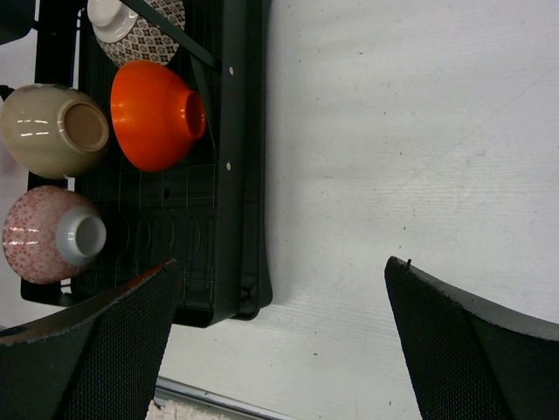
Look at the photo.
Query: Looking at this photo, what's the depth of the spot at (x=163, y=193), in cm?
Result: Roughly 42.5 cm.
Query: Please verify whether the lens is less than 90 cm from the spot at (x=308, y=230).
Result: Yes
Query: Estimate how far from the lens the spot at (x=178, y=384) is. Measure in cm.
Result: Somewhere near 44.6 cm.
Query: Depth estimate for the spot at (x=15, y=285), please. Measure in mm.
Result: The spot at (x=15, y=285) sits about 588 mm away.
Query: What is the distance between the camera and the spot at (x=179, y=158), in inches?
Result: That's 14.0 in.
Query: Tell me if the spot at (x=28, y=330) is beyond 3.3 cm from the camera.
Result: Yes
